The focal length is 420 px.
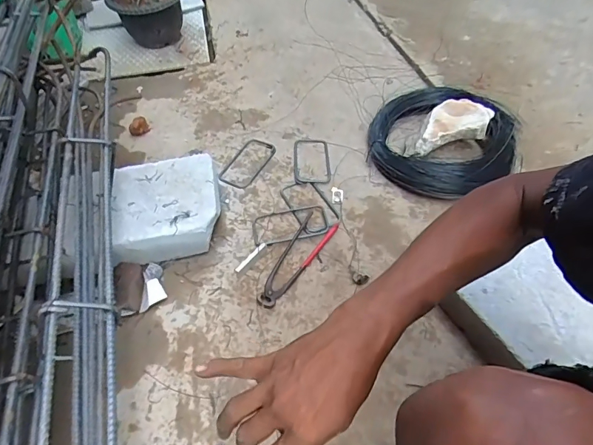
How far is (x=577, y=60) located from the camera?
1059 mm

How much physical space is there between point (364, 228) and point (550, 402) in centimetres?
59.7

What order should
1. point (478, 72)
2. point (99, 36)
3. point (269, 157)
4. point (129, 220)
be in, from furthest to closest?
point (99, 36) → point (478, 72) → point (269, 157) → point (129, 220)

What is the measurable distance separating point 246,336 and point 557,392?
521 millimetres

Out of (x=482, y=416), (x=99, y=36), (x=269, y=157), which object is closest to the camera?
(x=482, y=416)

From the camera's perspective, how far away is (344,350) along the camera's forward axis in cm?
32.8

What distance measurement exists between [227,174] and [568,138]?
74.9 cm

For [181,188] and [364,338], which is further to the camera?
[181,188]

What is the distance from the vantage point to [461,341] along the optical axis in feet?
2.129

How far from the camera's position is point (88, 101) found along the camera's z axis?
1067 mm

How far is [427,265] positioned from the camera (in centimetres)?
37.2

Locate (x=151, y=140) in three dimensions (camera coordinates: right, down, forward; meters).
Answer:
(-0.345, -0.196, 0.984)

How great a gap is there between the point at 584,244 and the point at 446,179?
0.500 m

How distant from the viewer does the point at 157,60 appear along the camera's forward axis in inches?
46.81

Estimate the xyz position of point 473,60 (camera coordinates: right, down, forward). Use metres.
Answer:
(0.470, -0.429, 1.089)

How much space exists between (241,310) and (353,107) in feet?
1.781

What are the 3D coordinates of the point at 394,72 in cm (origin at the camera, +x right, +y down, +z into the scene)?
(25.2, -38.8, 106.0)

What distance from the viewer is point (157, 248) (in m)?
0.732

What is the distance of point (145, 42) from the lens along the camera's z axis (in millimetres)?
1209

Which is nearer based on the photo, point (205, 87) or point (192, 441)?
point (192, 441)

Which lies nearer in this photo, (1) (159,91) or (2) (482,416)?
(2) (482,416)

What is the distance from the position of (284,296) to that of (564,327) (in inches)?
16.49

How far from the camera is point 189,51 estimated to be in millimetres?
1232
